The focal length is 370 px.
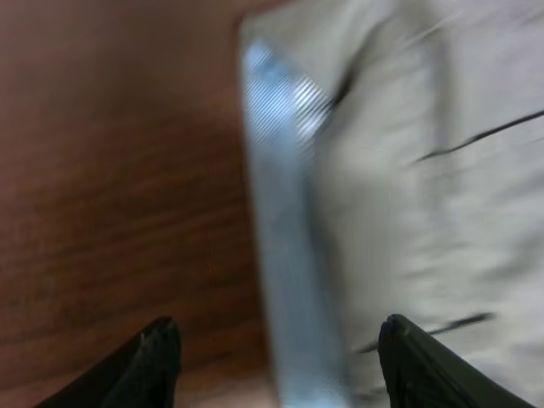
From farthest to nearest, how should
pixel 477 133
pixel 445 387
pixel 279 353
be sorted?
pixel 477 133 → pixel 279 353 → pixel 445 387

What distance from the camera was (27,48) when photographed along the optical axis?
0.127 m

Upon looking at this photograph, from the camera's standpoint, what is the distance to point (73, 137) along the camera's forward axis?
0.404 ft

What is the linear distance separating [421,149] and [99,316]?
123mm

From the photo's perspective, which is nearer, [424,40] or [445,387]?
[445,387]

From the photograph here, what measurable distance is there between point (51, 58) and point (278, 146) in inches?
3.27

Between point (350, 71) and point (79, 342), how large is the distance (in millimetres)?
129

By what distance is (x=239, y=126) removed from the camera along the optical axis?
129mm

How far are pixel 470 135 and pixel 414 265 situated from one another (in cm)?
5.5

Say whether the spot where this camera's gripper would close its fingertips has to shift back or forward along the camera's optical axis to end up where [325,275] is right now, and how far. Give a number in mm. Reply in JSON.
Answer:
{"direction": "forward", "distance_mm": 28}

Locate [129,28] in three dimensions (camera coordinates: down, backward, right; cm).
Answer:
(-6.2, -13.1, -5.0)

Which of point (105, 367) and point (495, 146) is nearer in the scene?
point (105, 367)

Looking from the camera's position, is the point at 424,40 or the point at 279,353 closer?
the point at 279,353

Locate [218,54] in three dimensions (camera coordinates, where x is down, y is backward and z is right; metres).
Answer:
(-0.054, -0.133, -0.019)

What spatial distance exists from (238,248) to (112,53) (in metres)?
0.081

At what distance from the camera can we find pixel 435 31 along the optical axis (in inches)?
5.65

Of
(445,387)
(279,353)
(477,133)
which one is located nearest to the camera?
(445,387)

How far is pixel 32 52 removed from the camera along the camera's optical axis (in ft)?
0.416

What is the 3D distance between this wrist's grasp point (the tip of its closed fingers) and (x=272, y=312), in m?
0.025

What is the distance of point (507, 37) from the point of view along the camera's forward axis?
5.77 inches

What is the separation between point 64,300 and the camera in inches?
4.51

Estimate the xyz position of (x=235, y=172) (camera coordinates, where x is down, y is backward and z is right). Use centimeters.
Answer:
(-1.1, -12.6, -1.2)

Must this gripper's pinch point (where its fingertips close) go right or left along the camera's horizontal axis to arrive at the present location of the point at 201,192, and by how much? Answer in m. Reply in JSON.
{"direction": "left", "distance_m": 0.025}

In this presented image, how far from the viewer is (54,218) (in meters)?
0.118

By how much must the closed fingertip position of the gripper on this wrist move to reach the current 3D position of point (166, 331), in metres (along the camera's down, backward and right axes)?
(-0.004, 0.009, -0.026)

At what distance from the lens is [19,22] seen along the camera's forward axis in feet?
0.420
